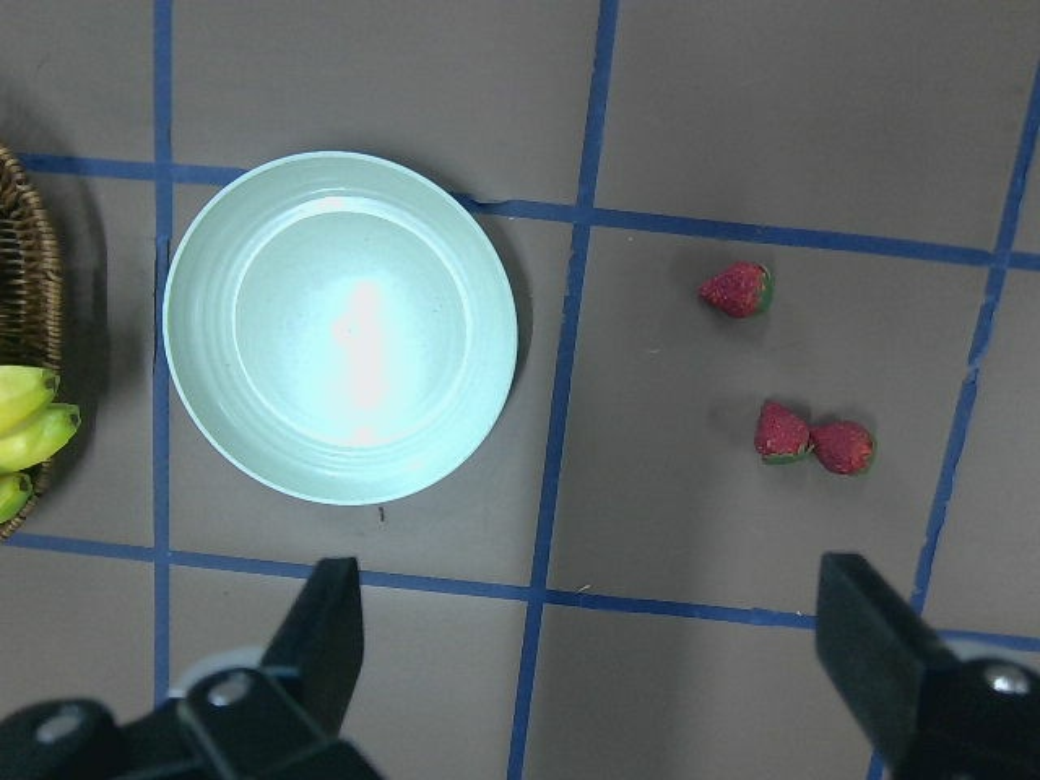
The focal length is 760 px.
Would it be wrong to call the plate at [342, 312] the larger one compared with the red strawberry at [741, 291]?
no
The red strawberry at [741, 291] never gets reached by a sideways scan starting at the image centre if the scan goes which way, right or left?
left
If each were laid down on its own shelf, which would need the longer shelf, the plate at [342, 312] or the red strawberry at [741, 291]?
the plate
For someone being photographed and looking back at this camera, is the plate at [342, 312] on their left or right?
right
